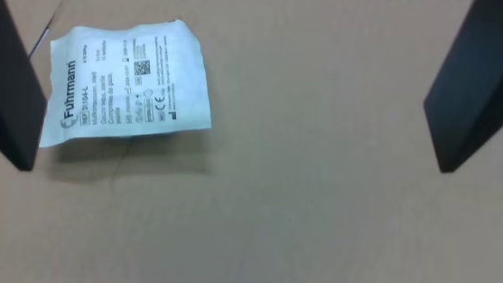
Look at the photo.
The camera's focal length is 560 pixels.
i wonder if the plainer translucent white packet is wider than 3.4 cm Yes
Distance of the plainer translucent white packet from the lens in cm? 28.4
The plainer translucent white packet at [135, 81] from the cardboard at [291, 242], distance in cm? 11.5
